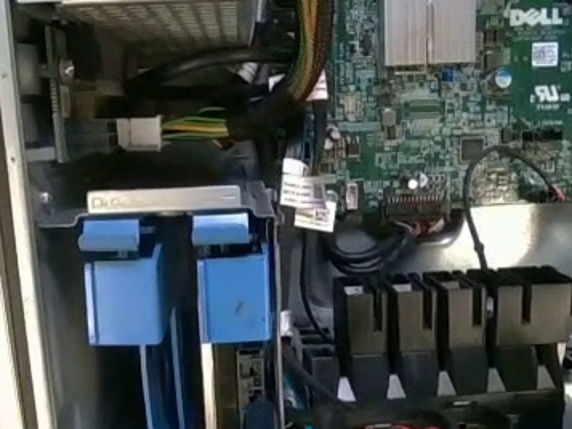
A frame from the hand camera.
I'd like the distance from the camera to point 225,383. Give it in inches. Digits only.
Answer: 7.8
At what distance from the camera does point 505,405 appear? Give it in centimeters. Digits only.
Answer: 26.2
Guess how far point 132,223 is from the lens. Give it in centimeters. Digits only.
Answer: 18.4
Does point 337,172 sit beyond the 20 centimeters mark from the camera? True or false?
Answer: True
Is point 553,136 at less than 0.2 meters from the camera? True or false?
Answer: False
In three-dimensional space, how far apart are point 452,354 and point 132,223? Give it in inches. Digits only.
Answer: 5.9
